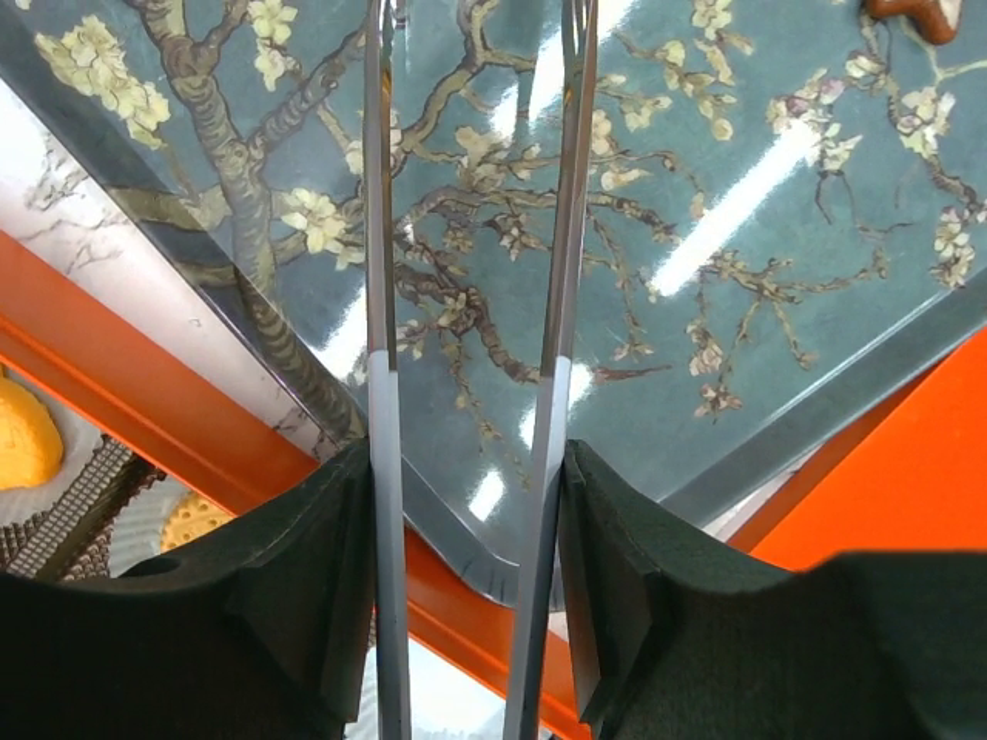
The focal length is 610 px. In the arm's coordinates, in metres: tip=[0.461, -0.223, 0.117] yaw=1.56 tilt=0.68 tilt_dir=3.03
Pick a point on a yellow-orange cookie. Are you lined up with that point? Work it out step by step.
Yellow-orange cookie: at (33, 450)
Where the gripper would land if lowered straight down: (462, 382)
Gap right in the image ~ -0.151 m
Gap up in the image ~ -0.019 m
Image right, in the arm's axes = (cos(yaw), sin(yaw)) = (cos(1.56), sin(1.56)) = (0.011, 1.000)
Image up, in the arm's axes = (-sin(yaw), cos(yaw)) = (-1.000, 0.011)
Move = gap right * image right + gap up * image up = -0.151 * (0.011, 1.000) + (-0.019) * (-1.000, 0.011) = (0.017, -0.151) m
Goal = tip + move = (0.461, -0.223) + (0.017, -0.151) = (0.478, -0.374) m
Length of the move = sqrt(0.017**2 + (-0.151)**2) = 0.152 m
Lined up (within 0.02 m)? 0.152 >= 0.02, so no
